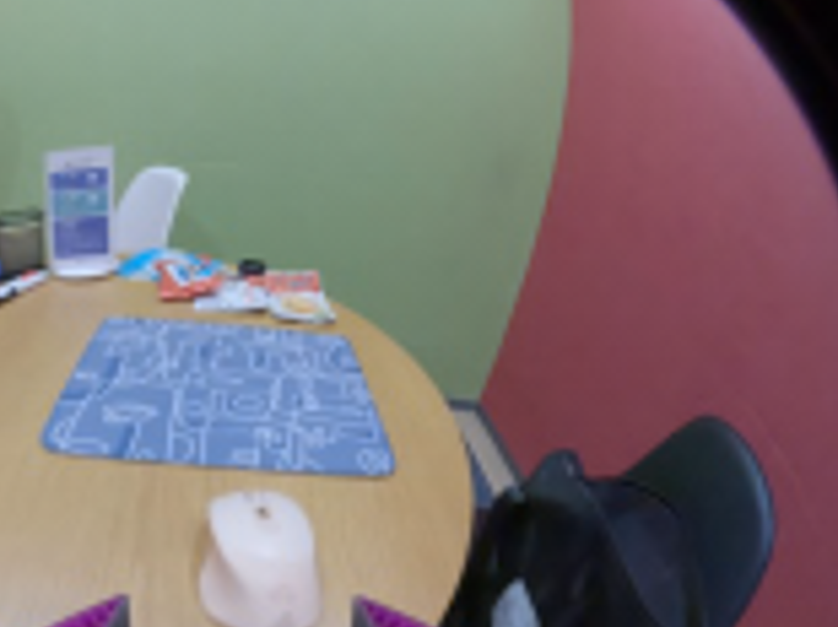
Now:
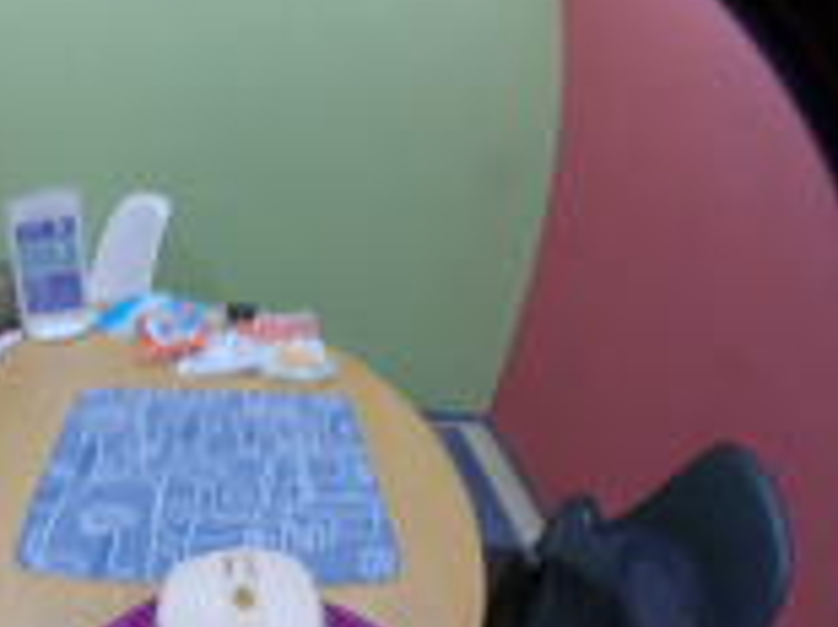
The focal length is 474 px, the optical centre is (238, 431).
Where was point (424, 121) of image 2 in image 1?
[432, 115]
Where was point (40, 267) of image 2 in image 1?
[71, 213]
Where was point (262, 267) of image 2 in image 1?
[269, 243]
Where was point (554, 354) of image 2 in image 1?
[547, 344]
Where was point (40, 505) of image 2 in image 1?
[67, 401]
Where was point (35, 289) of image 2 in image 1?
[64, 233]
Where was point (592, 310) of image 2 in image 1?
[585, 303]
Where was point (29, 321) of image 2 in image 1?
[56, 263]
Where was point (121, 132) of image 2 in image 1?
[143, 107]
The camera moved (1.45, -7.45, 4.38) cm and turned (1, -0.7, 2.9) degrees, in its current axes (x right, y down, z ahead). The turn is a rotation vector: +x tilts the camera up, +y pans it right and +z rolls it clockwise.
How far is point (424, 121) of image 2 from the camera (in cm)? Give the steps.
Same point in image 1: (432, 115)
Lens distortion: too large to triangulate
Depth ≈ 109.1 cm
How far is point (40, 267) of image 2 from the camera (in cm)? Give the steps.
Same point in image 1: (71, 213)
Lens distortion: too large to triangulate
Depth ≈ 56.8 cm
